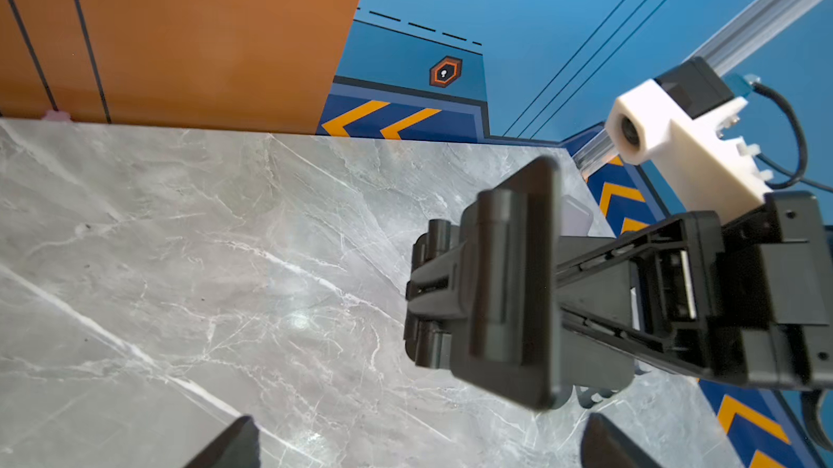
Please give the horizontal and the vertical move that line up the jaws with the phone stand at pixel <504, 294>. Measure in inches. Round it. Don't use digits. Right one inch, up one inch.
